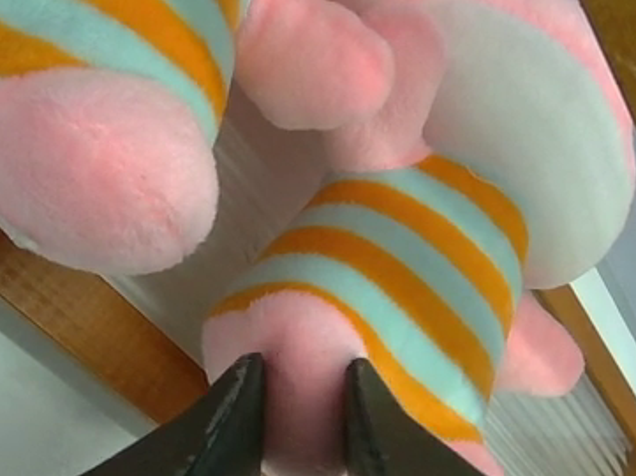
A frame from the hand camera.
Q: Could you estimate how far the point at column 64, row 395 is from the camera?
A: about 19.1 centimeters
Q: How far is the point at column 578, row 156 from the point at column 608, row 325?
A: about 29.1 centimeters
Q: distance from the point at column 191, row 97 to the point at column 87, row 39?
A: about 2.0 centimeters
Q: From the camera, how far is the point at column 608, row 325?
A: about 42.8 centimeters
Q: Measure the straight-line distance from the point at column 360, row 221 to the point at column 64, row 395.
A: about 9.7 centimeters
